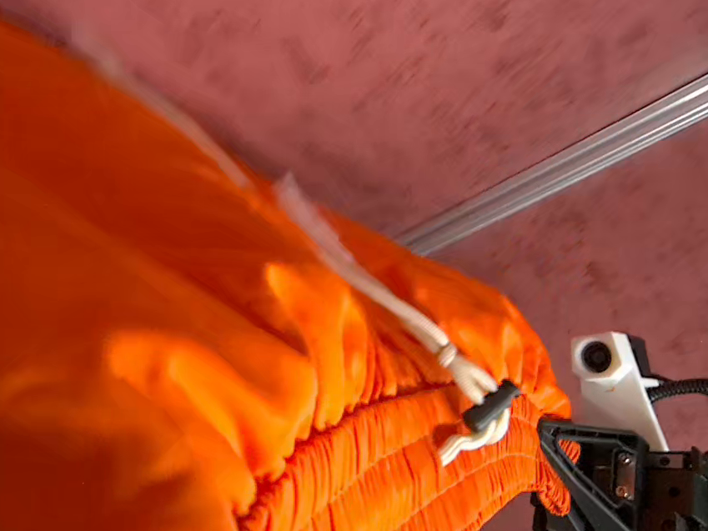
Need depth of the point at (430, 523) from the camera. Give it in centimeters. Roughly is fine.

24 cm or so.

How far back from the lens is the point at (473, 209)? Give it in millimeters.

Roughly 885 mm from the viewpoint.

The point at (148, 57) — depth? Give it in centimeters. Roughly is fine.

I'd say 43 cm.

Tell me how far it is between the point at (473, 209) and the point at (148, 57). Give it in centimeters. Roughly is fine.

roughly 56 cm

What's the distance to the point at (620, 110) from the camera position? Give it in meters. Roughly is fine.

Approximately 0.80 m.

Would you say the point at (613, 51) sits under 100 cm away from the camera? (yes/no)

Yes

